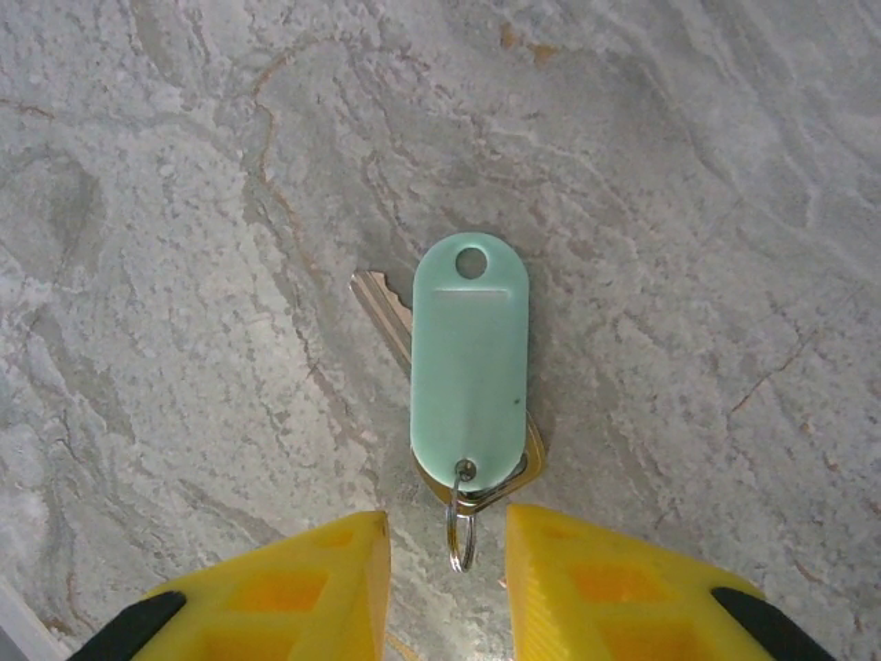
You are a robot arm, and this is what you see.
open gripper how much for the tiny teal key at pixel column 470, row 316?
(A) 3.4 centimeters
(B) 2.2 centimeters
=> (B)
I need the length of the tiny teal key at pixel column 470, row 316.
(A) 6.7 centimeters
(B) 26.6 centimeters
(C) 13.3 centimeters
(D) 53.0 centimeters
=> (A)
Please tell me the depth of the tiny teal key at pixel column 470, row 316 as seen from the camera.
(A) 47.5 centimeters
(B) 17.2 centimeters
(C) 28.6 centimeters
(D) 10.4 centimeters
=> (D)
